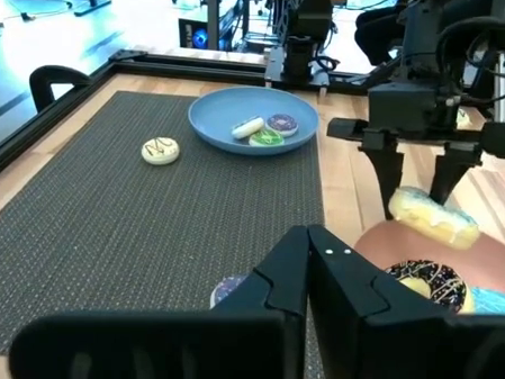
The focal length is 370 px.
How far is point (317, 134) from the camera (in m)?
0.60
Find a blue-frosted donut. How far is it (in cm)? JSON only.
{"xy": [494, 301], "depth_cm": 30.4}
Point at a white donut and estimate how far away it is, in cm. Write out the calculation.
Position in the image: (159, 150)
Edge pixels: (141, 151), (179, 151)
Size in the image = 179 - 141 = 38 px
Real size: about 5.1 cm
Distance = focal length * real size / size in the image = 370 * 5.1 / 38 = 49.7 cm
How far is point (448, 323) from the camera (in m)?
0.04
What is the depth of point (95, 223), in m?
0.39
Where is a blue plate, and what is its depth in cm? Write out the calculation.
Position in the image: (230, 105)
Edge pixels: (189, 120), (317, 120)
Size in the image = 317 - 189 = 128 px
Real size: about 20.0 cm
Distance = focal length * real size / size in the image = 370 * 20.0 / 128 = 57.8 cm
